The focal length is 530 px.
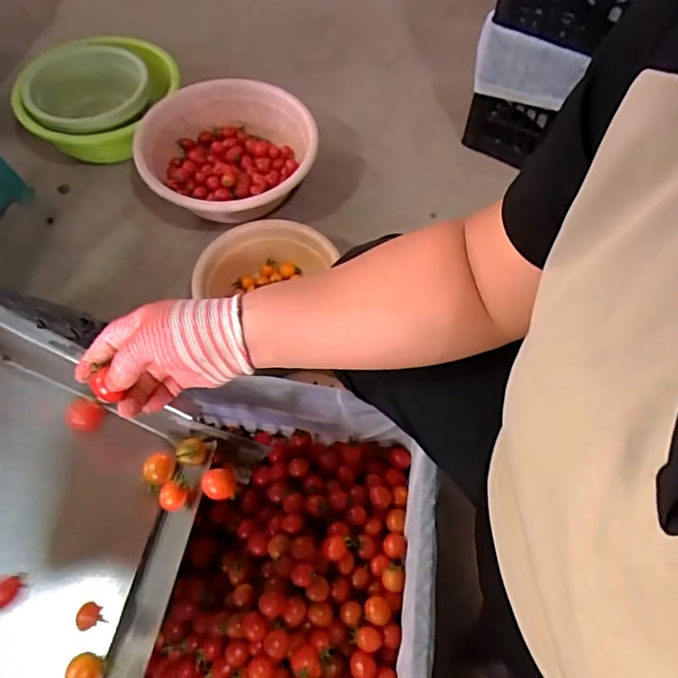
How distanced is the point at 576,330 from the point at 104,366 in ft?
1.216

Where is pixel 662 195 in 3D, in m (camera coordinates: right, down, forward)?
(0.137, -0.061, 0.225)

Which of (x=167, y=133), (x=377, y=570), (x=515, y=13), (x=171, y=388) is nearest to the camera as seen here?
(x=171, y=388)

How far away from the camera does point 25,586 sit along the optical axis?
0.469 metres

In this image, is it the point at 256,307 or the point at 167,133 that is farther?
the point at 167,133

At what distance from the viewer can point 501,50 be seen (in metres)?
1.083

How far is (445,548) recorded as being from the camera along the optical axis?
801 millimetres

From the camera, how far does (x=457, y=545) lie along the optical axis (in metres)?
0.802

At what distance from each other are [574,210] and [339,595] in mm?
500

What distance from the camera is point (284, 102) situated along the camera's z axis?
3.877 feet

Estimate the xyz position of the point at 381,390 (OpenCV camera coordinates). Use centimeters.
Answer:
(4.2, 5.1, 53.0)

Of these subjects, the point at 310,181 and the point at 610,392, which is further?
the point at 310,181

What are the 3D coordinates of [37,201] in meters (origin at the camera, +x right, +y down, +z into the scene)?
(-0.660, -0.302, 1.167)

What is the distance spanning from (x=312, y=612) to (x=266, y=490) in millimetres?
160

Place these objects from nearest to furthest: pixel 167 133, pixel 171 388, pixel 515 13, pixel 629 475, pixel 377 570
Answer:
pixel 629 475 → pixel 171 388 → pixel 377 570 → pixel 515 13 → pixel 167 133

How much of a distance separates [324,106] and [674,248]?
1.196 meters

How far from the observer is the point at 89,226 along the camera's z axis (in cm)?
119.8

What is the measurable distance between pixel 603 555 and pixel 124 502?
46.4 cm

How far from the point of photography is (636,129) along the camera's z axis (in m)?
0.227

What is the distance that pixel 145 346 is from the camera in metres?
0.404

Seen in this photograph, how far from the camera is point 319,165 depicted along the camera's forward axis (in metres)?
1.138

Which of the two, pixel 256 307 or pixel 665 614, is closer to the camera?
pixel 665 614

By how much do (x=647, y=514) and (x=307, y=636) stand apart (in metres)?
0.475
